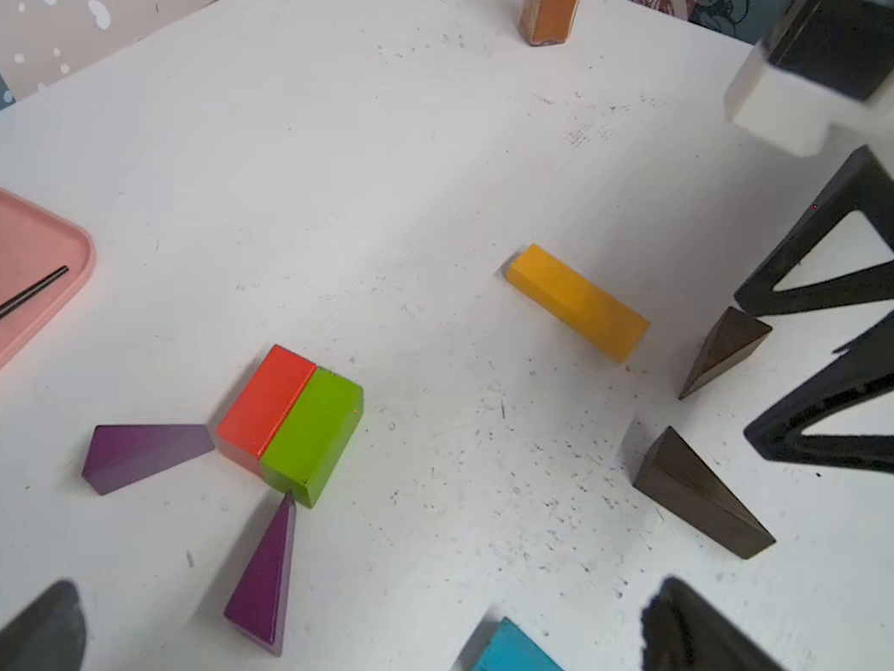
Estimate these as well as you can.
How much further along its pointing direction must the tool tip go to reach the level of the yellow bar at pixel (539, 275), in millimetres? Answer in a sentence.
Only counting the approach direction, the yellow bar at pixel (539, 275) is forward of the fingertip plane by 285 millimetres.
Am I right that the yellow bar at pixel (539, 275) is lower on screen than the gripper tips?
No.
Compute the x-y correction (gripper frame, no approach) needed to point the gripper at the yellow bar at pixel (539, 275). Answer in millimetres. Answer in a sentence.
The alignment correction needed for the yellow bar at pixel (539, 275) in the gripper's frame is 120 millimetres to the right and 87 millimetres down.
